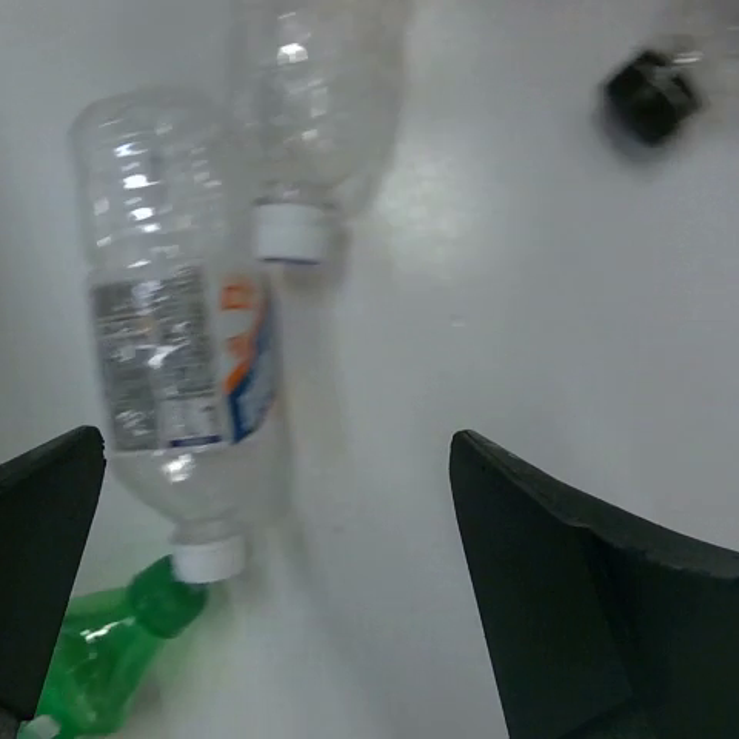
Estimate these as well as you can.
In the image, the sideways direction away from the green bottle for the gripper is right.
Sideways direction for the green cap @ column 165, row 604 to reach alignment with the gripper, in image terms: right.
